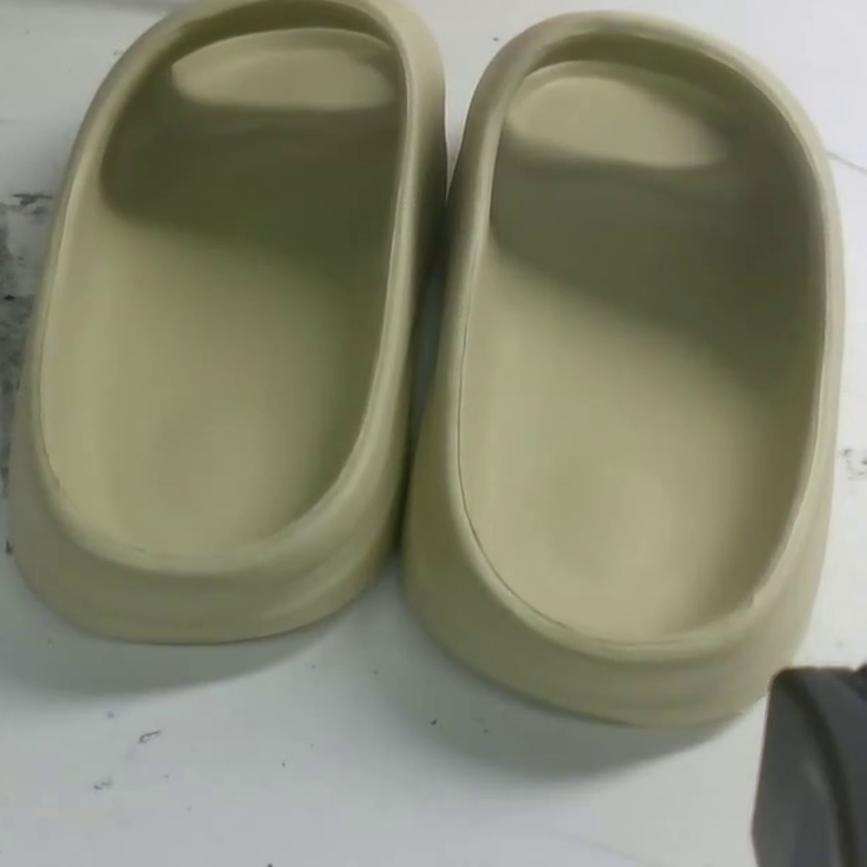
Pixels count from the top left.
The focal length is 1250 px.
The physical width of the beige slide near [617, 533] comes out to 8.9 cm.
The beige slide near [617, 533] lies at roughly 27.4 cm from the camera.
